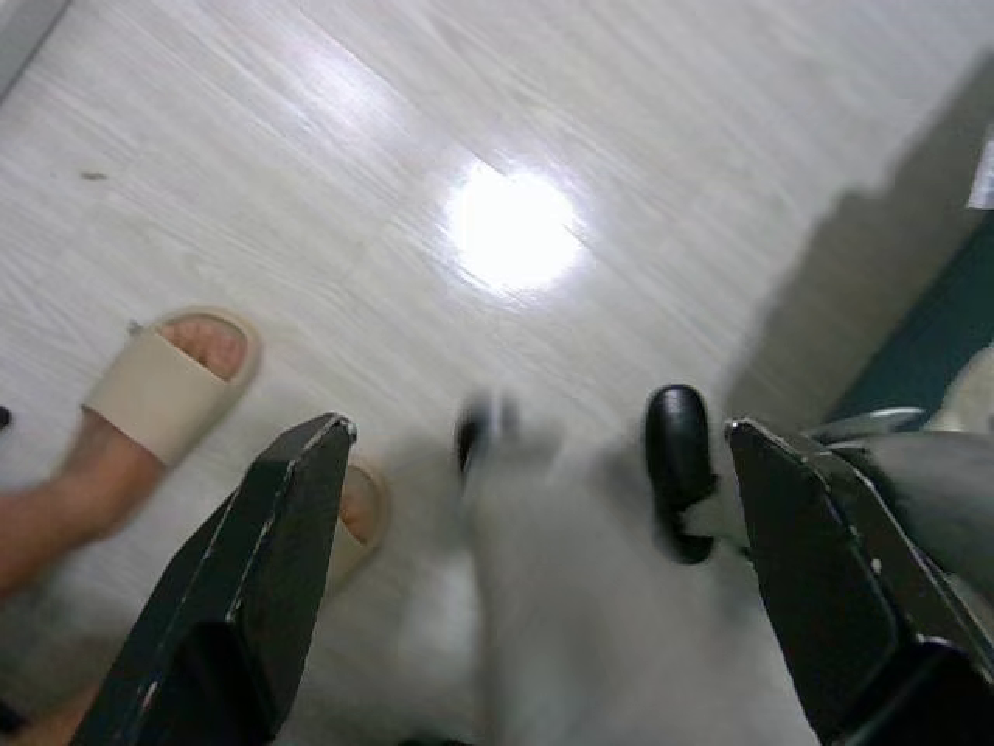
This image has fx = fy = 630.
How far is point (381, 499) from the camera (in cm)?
60.9
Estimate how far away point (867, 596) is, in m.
0.070
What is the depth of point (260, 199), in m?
0.590
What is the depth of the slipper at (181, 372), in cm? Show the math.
True span ≈ 13.8 cm
Endpoints: (132, 438), (227, 312)
Apparent span = sqrt((227 - 132)^2 + (438 - 312)^2) = 158 px
Distance = focal length * true span / apparent span = 630 * 13.8 / 158 = 55.0 cm
